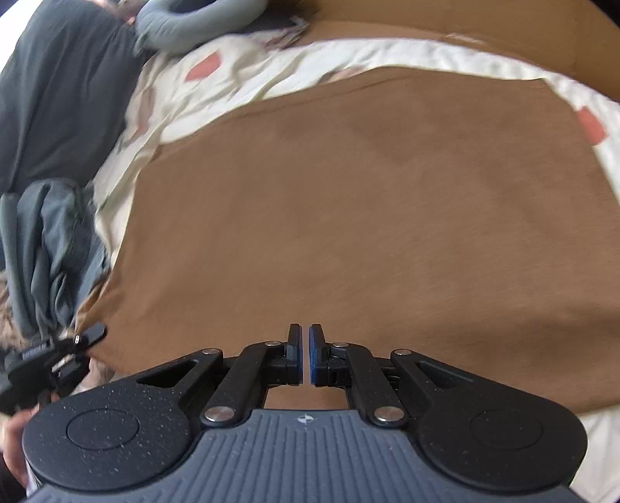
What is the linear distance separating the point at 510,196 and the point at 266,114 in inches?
11.10

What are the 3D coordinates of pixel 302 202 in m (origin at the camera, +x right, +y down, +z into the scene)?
(-0.005, -0.052, 0.254)

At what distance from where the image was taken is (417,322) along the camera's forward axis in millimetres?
183

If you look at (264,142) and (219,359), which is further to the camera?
(264,142)

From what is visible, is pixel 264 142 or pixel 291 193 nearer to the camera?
pixel 291 193

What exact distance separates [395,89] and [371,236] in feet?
0.57

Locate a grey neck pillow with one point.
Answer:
(193, 23)

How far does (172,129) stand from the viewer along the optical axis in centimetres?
40.9

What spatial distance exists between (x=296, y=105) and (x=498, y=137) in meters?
0.23

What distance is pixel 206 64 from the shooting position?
0.40m

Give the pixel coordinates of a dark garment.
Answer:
(58,96)

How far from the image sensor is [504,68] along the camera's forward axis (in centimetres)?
24.0

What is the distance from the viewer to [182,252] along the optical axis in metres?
0.28

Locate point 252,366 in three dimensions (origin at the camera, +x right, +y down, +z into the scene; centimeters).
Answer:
(-1.7, 3.2, 8.2)

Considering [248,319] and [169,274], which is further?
[169,274]

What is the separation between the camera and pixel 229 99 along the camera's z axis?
0.38 meters

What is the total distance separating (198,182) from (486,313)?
320 mm

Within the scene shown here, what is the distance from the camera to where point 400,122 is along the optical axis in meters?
0.24

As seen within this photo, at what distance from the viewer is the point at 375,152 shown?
0.24 meters
